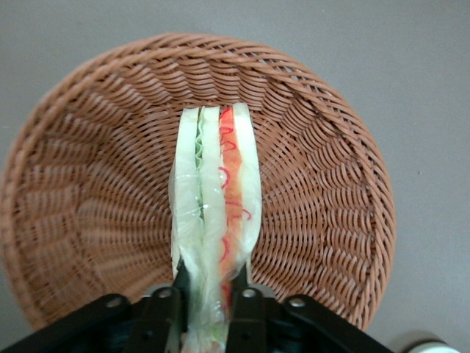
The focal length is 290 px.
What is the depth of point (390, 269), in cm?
21.1
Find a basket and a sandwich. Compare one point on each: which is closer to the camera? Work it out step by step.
Basket: pixel (88, 184), depth ≈ 24.5 cm
Sandwich: pixel (215, 220), depth ≈ 14.6 cm
Depths: 14.6 < 24.5
Answer: sandwich
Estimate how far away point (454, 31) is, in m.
0.241
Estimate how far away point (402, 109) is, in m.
0.251
